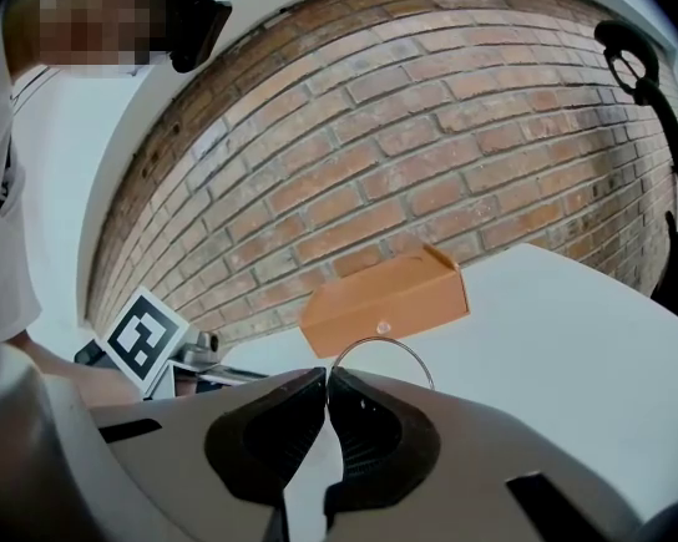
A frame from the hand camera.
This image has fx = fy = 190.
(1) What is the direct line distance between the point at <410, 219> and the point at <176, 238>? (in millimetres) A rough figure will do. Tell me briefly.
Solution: 609 mm or so.
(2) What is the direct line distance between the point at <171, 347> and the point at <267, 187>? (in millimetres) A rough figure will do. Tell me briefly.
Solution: 346 mm or so.
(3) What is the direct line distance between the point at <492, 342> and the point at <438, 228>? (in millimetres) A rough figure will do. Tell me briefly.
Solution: 228 mm or so.
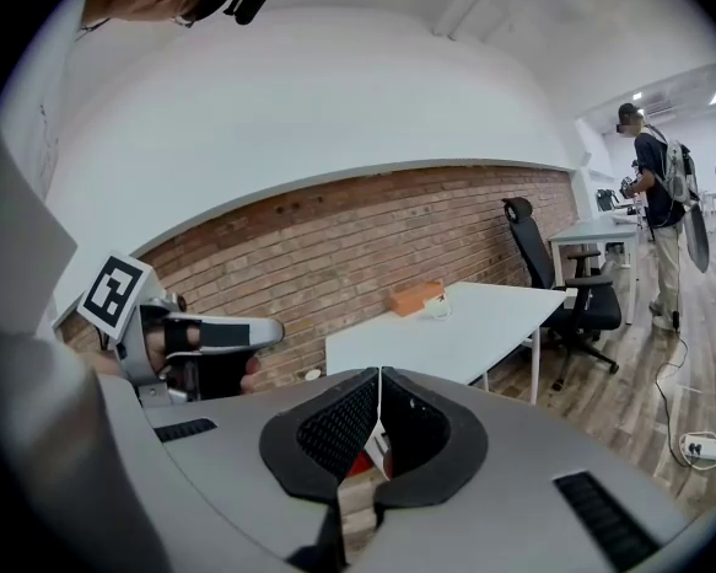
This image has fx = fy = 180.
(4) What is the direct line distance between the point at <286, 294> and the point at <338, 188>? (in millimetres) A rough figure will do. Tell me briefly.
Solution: 558 mm or so.
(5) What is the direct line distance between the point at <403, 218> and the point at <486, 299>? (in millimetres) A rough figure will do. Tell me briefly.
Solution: 564 mm or so.
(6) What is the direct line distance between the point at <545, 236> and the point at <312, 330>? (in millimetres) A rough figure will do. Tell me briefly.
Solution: 2013 mm or so.
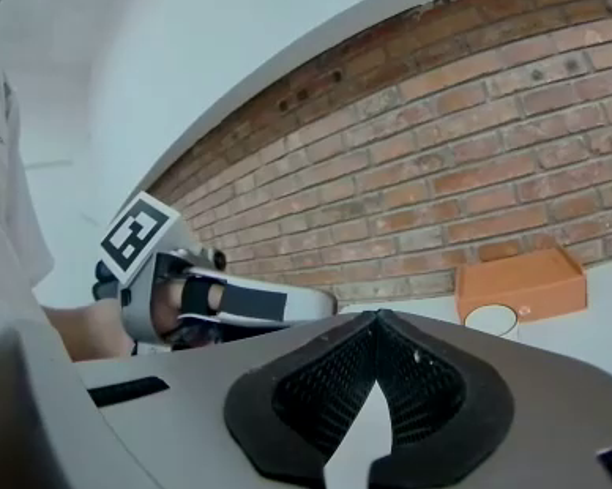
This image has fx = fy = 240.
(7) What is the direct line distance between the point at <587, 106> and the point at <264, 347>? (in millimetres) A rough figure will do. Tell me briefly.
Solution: 632 mm or so.
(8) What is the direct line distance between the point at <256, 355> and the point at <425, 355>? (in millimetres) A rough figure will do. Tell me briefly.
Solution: 54 mm or so.
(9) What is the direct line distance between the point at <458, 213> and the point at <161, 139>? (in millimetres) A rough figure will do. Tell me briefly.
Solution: 1070 mm or so.
